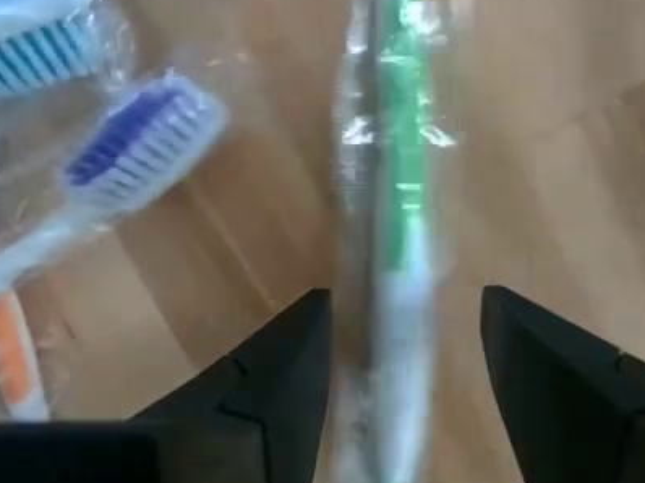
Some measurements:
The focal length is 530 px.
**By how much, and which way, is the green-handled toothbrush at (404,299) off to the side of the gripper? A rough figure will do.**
2 millimetres left

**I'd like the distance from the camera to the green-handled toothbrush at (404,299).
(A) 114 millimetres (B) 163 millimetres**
A

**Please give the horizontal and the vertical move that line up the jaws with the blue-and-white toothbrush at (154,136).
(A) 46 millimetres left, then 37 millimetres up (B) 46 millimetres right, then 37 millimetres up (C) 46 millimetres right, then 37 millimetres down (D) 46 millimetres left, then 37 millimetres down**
A

